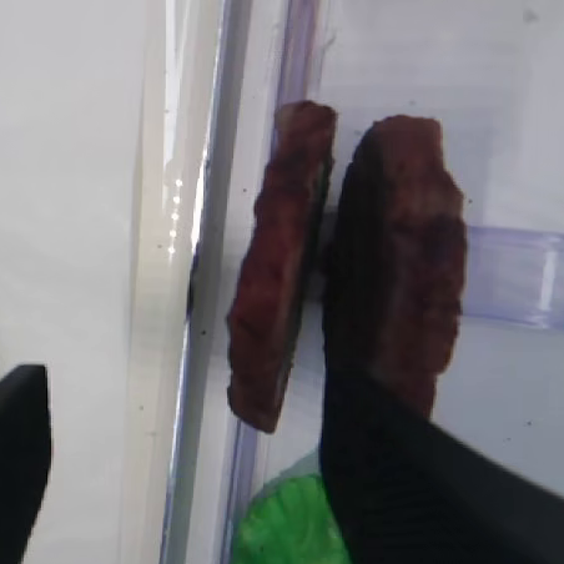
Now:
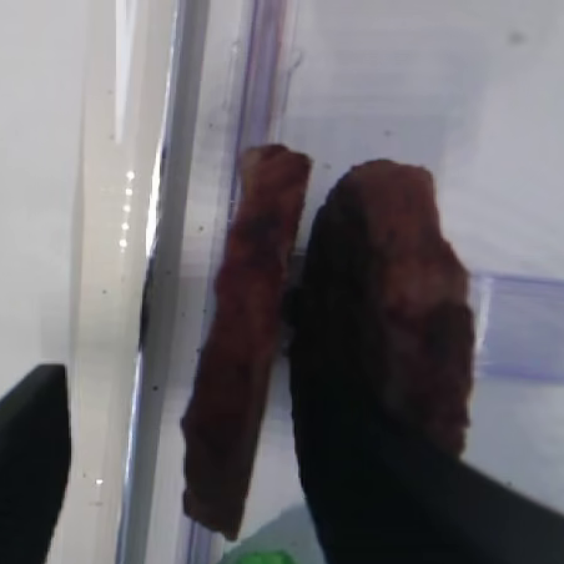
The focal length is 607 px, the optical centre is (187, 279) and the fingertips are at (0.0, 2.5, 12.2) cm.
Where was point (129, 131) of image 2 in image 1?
[182, 105]
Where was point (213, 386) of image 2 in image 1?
[252, 284]
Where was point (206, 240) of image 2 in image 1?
[249, 201]
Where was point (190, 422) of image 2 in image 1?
[233, 315]
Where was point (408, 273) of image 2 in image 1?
[412, 195]
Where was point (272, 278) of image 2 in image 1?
[300, 202]
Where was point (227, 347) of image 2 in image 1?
[263, 251]
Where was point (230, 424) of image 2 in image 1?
[265, 314]
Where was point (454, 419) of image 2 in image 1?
[449, 308]
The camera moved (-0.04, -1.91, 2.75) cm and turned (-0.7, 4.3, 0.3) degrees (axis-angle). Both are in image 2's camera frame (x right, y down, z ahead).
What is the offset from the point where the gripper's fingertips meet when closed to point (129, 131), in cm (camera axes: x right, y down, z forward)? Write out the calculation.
Same point in image 1: (182, 105)
Lens distortion: small
With the camera's turn undone = (182, 105) rotated by (0.7, -4.3, -0.3) degrees = (135, 96)
Shift in y = 96 − 131 = -35 px
Pixels from centre = 96 − 279 = -183 px
Depth = (focal length × move down − pixels from centre × move ahead) ÷ shift = (607 × (-1.91) − (-183) × 2.75) ÷ (-35) = (-1159.37 − (-503.25)) ÷ (-35) = -656.12 ÷ (-35) = 18.7 cm
Right of the camera = (x − centre x) × depth ÷ focal length = (129 − 187) × 18.7 ÷ 607 = -1.8 cm
Down from the camera = (y − centre y) × depth ÷ focal length = (131 − 279) × 18.7 ÷ 607 = -4.6 cm
From the fingertips = (right, down, depth) − fingertips = (-1.8, -4.6, 18.7) − (0.0, 2.5, 12.2) = (-1.8, -7.1, 6.5) cm
If I closed now, would that point be between the fingertips? no
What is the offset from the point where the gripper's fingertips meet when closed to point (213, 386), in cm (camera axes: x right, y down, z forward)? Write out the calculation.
Same point in image 1: (252, 284)
Lens distortion: small
With the camera's turn undone = (252, 284) rotated by (0.7, -4.3, -0.3) degrees = (206, 276)
Shift in y = 276 − 386 = -110 px
Pixels from centre = 276 − 279 = -3 px
Depth = (focal length × move down − pixels from centre × move ahead) ÷ shift = (607 × (-1.91) − (-3) × 2.75) ÷ (-110) = (-1159.37 − (-8.25)) ÷ (-110) = -1151.12 ÷ (-110) = 10.5 cm
Right of the camera = (x − centre x) × depth ÷ focal length = (213 − 187) × 10.5 ÷ 607 = 0.4 cm
Down from the camera = (y − centre y) × depth ÷ focal length = (386 − 279) × 10.5 ÷ 607 = 1.9 cm
From the fingertips = (right, down, depth) − fingertips = (0.4, 1.9, 10.5) − (0.0, 2.5, 12.2) = (0.4, -0.6, -1.7) cm
If I closed now, would that point be between the fingertips? maybe
